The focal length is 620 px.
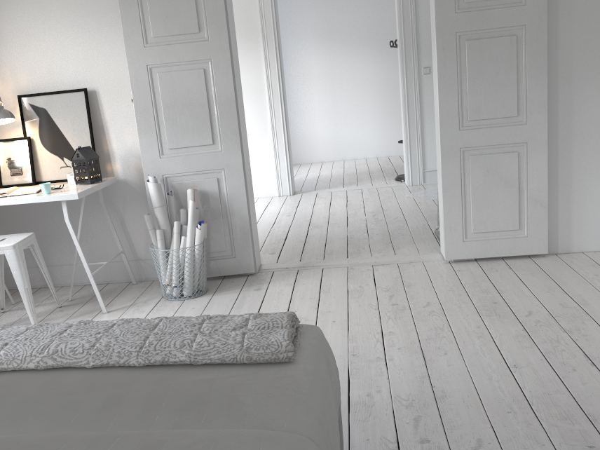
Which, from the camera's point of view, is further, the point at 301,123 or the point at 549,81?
the point at 301,123

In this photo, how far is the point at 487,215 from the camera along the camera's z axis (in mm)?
4132

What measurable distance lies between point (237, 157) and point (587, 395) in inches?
101

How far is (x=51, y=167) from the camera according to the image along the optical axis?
4253 mm

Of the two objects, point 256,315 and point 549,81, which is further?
point 549,81

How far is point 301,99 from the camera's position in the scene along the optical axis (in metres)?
9.82

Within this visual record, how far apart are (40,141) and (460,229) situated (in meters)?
2.92

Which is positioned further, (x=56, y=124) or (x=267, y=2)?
(x=267, y=2)

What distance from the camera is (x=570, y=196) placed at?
4.13 metres

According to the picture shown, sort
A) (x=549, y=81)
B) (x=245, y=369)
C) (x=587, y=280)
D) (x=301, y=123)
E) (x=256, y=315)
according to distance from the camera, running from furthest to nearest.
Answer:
(x=301, y=123) > (x=549, y=81) > (x=587, y=280) > (x=256, y=315) > (x=245, y=369)

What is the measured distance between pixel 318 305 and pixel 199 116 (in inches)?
58.1

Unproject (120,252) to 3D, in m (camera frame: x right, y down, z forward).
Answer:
(-1.26, 0.19, 4.32)

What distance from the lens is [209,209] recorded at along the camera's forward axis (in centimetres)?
423

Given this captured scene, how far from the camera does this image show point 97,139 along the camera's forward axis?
4.27m

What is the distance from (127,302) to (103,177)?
92 centimetres

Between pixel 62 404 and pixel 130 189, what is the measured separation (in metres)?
2.93

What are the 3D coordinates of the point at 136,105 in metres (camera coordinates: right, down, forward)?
(-1.07, -0.78, 4.04)

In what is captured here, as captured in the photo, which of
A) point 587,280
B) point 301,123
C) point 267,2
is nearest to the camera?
point 587,280

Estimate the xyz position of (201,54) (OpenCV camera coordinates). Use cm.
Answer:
(-64, -110, 401)

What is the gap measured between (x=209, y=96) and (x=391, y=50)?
20.1 ft

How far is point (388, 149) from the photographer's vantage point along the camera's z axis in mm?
9908

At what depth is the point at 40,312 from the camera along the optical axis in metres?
4.00

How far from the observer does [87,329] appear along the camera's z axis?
1899 millimetres
